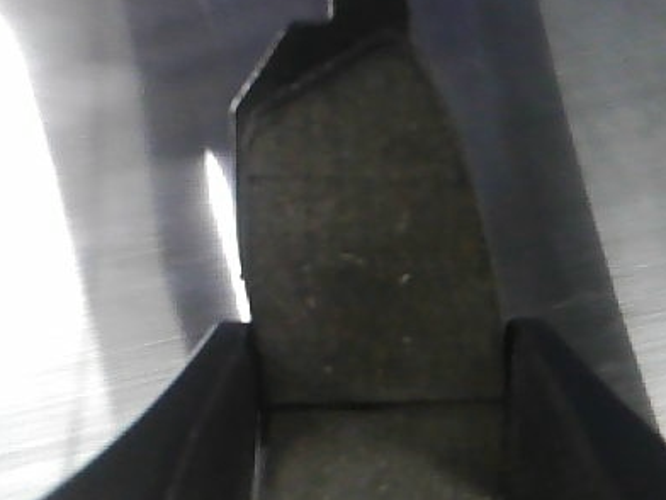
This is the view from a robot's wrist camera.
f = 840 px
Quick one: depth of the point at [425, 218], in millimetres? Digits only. 113
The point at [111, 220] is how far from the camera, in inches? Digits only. 11.1
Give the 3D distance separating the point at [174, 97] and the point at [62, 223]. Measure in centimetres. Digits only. 5.6
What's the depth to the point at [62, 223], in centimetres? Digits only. 28.5
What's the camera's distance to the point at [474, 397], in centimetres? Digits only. 11.7
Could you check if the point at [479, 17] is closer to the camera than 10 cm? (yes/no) no
